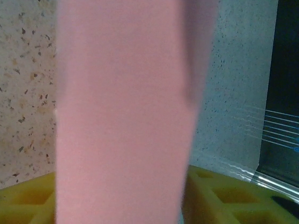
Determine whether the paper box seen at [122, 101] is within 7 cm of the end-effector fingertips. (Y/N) Y
